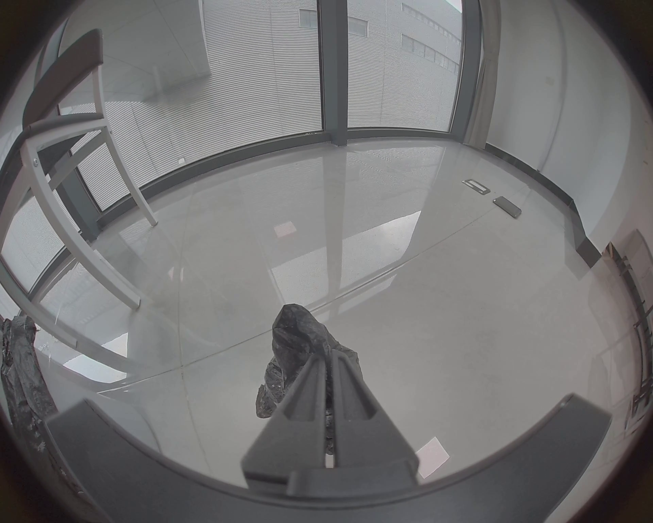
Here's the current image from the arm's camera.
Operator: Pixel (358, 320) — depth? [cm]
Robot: It's roughly 26.7cm from the lens.
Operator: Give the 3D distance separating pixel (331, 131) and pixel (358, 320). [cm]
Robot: Estimated: 103.3cm.
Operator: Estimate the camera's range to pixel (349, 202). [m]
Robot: Roughly 0.490m.
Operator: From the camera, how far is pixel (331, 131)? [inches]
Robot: Maybe 34.4in.
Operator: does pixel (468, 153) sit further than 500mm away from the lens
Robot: yes
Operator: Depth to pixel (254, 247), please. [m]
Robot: I'd say 0.379m.
